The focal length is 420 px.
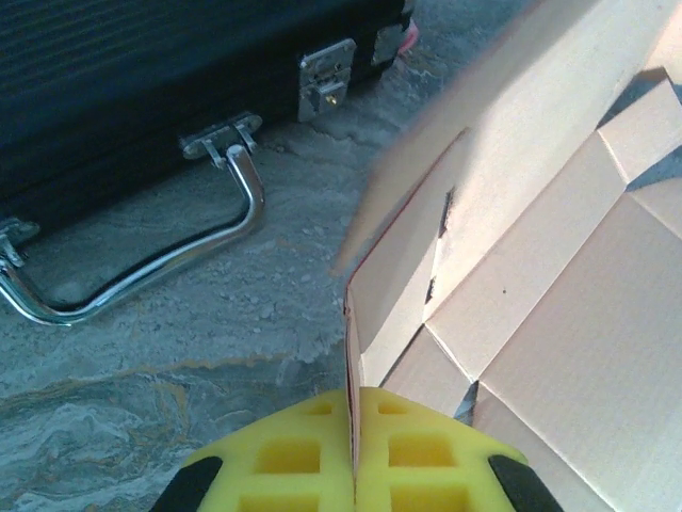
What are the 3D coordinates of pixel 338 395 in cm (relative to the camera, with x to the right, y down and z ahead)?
(-0.2, 2.8, 8.6)

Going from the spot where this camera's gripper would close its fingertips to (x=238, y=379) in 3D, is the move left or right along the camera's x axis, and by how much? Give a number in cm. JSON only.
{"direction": "left", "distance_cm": 4.6}

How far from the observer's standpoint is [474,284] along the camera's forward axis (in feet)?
0.626

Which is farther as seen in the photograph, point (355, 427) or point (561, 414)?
point (561, 414)

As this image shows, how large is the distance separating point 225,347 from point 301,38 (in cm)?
12.7

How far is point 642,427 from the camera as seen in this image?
0.181 meters

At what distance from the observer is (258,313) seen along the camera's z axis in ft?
0.599

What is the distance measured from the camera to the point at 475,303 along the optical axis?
189mm

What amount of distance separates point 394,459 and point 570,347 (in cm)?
15.6

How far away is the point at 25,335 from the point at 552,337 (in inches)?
8.92

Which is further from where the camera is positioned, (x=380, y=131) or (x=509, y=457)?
(x=380, y=131)

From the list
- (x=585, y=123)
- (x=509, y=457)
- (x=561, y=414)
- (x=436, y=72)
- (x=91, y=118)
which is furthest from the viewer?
(x=436, y=72)

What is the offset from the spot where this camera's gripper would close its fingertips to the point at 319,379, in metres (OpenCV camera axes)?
(-0.013, 0.017, 0.085)

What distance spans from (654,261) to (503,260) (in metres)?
0.085

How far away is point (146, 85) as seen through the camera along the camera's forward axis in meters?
0.139

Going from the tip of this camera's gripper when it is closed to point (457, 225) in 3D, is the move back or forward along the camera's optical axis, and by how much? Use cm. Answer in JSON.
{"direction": "forward", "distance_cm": 5.4}

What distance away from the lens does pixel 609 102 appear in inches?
8.54

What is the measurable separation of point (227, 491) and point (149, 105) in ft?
0.430

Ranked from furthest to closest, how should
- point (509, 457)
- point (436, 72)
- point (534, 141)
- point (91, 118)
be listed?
point (436, 72), point (534, 141), point (91, 118), point (509, 457)

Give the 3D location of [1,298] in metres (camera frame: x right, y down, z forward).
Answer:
(-0.141, 0.017, 0.169)

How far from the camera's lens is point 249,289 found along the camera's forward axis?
185mm

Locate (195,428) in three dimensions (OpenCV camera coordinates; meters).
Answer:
(-0.060, 0.068, 0.165)

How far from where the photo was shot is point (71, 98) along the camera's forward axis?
0.133 metres

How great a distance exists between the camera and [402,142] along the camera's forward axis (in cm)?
21.9

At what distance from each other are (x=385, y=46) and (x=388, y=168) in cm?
5.6

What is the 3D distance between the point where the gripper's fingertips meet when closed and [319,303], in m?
0.097

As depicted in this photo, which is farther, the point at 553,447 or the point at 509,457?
the point at 553,447
